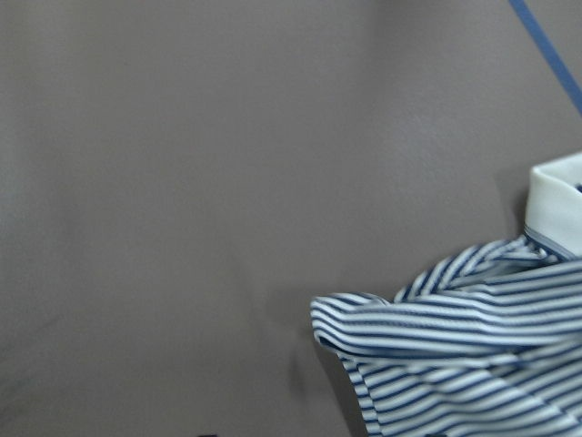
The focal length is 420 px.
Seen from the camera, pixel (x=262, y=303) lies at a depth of 0.240 m.
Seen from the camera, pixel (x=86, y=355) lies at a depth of 0.237 m.
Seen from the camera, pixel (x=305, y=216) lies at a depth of 0.255 m.
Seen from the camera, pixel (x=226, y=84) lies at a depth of 0.291 m.
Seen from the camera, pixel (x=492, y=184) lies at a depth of 0.255 m.
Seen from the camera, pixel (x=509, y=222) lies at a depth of 0.246 m.
